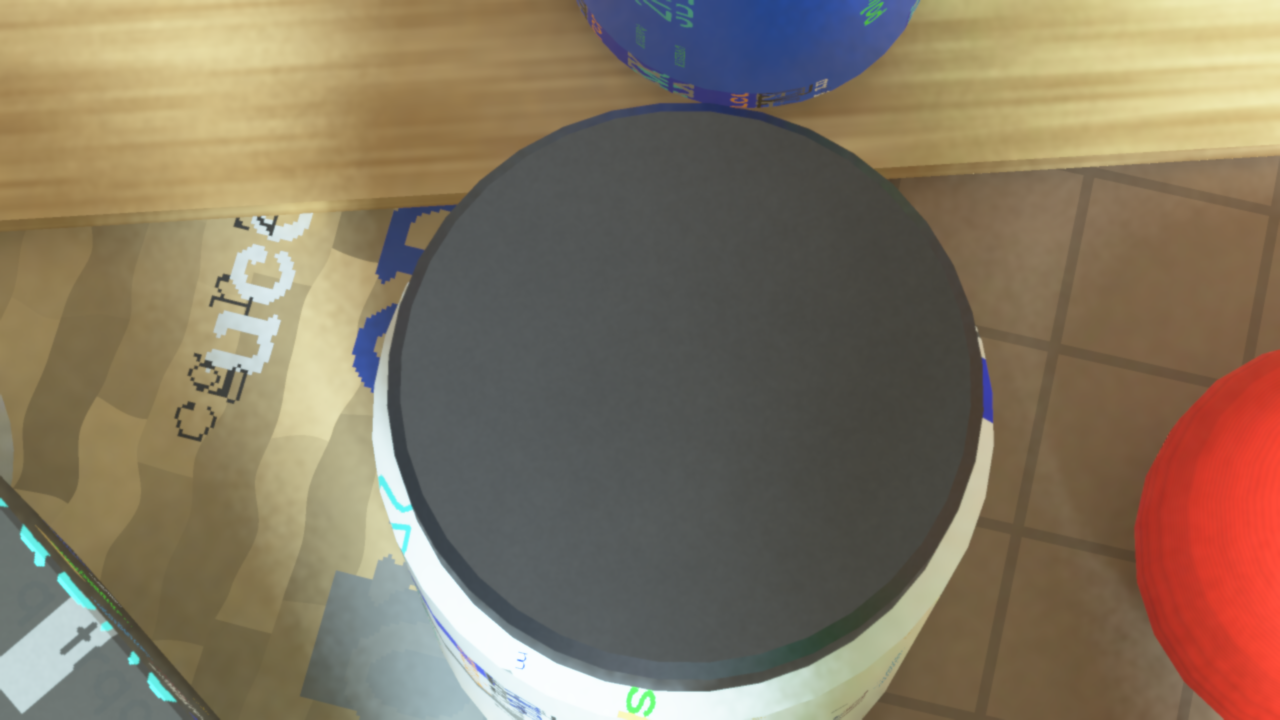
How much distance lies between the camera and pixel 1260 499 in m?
0.44

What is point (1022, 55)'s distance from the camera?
51.5cm

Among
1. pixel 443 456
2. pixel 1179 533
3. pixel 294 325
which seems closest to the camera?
pixel 443 456

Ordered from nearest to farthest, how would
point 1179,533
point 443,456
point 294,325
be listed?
point 443,456 → point 1179,533 → point 294,325

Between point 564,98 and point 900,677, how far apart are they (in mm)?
120

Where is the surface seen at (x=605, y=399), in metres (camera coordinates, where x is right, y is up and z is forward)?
(-0.005, -0.005, 0.382)

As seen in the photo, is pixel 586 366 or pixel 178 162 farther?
pixel 178 162

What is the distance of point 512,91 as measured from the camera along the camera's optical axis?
51.3 centimetres

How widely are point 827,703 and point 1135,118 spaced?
153mm

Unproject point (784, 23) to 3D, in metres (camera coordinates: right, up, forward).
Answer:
(0.024, 0.056, 0.467)

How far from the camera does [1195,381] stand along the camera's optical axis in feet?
1.67

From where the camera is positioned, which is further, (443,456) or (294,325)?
(294,325)

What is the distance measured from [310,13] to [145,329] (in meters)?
0.07

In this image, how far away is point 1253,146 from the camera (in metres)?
0.51

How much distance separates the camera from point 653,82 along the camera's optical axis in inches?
19.93

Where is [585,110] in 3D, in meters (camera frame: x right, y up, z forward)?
(-0.010, 0.045, 0.512)

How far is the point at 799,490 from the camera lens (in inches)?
14.91

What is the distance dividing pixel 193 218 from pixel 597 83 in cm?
7.7

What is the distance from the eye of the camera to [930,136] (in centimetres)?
51.0

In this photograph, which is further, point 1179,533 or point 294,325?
point 294,325

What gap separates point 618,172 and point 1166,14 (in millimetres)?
165

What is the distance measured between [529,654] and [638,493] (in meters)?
0.03

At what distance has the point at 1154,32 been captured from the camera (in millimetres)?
516
